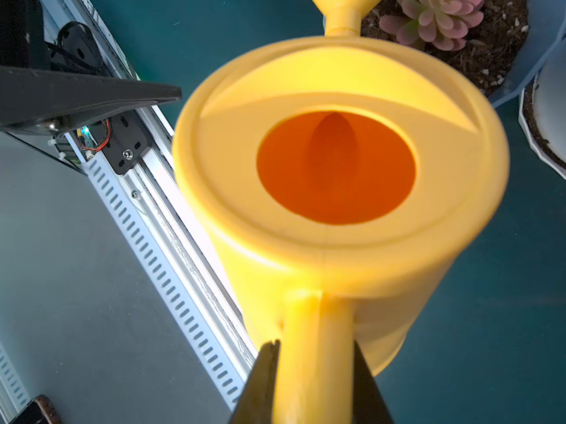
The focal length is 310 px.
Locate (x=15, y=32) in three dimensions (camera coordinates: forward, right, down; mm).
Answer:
(146, -126, -79)

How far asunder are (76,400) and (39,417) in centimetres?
7.3

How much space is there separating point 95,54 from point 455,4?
416mm

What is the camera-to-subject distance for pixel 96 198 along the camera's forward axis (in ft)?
1.492

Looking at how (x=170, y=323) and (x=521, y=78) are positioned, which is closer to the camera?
(x=521, y=78)

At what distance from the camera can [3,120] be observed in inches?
5.03

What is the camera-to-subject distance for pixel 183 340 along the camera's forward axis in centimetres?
43.6

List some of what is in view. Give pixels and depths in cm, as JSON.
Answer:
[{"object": "succulent", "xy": [437, 5], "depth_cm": 19.3}]

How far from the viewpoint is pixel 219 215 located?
0.069m

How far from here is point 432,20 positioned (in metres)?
0.196

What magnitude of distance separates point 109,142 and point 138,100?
298mm

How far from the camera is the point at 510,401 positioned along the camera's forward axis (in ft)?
1.030

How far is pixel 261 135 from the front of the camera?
8.4 cm

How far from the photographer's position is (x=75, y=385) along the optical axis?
1.696ft

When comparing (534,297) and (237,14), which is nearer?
(534,297)

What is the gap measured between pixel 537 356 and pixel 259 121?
1.199 ft

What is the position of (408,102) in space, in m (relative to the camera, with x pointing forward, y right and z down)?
(0.086, 0.036, -0.030)

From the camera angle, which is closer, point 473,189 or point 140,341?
point 473,189
